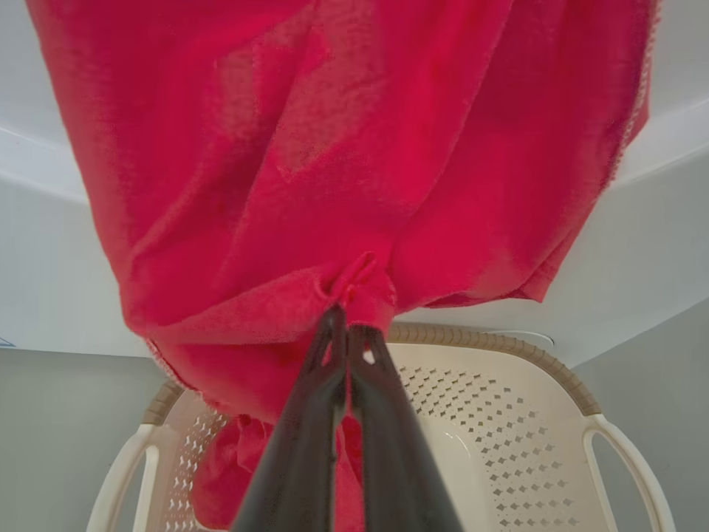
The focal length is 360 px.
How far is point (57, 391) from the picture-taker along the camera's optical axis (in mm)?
315

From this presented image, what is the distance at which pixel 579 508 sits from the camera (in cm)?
22.1

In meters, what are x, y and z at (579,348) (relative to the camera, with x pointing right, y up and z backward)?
(0.192, -0.070, -0.310)

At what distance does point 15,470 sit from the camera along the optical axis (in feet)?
0.920

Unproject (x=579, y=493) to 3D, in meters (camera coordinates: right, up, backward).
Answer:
(0.139, -0.142, -0.223)

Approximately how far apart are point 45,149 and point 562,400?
1.030 feet

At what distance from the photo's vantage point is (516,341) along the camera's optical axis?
253 millimetres

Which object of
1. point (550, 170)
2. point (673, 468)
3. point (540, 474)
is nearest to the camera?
point (550, 170)

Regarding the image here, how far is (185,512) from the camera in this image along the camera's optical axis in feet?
0.728

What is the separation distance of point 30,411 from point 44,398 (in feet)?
0.047

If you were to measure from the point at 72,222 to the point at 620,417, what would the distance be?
1.681 feet

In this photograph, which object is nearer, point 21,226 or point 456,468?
point 21,226

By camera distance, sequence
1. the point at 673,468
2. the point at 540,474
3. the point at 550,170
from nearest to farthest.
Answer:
the point at 550,170 < the point at 540,474 < the point at 673,468

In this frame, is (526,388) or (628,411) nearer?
(526,388)

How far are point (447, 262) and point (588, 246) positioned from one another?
95mm

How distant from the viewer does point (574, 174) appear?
0.420ft

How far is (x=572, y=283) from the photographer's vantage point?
21.7cm

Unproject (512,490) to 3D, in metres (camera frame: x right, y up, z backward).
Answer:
(0.116, -0.166, -0.267)

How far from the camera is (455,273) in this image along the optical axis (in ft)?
0.468

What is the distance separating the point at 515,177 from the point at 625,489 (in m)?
0.388

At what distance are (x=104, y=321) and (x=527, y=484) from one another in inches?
12.91

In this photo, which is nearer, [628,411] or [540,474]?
[540,474]

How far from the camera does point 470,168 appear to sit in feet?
0.429
